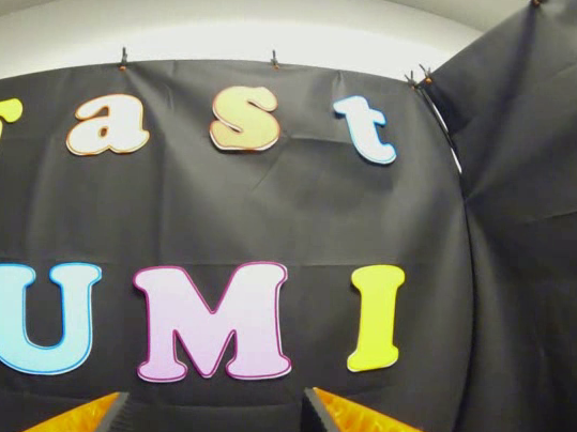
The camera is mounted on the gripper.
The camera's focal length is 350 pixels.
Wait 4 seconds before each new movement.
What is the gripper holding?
The gripper isn't holding anything.

Of the spot at pixel (312, 8) and the spot at pixel (158, 336), which has the smaller depth?
spot at pixel (158, 336)

Please report the distance between the lens and the spot at pixel (125, 213). Answer in mm. Just the number.
761

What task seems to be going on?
No clear task is visible; the camera is just facing a black sheet with colourful letters on it.

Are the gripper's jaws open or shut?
Open

please estimate depth for the spot at pixel (236, 253)
Answer in mm. Just the number.
790

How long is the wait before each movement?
4 seconds

Camera distance of the white wall near (210, 17)? Answer in mm. Just the number.
1084

